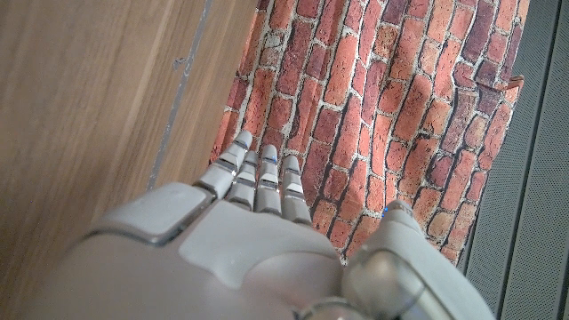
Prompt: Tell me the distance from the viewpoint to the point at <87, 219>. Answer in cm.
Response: 18.9 cm.

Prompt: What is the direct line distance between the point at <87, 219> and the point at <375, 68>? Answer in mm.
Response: 706 mm.

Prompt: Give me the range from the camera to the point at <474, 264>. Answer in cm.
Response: 118.7 cm.

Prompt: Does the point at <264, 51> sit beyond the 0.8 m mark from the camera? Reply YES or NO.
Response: NO.

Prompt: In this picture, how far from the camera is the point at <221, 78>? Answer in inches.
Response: 17.6 in.

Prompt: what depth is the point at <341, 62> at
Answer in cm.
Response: 54.3 cm.

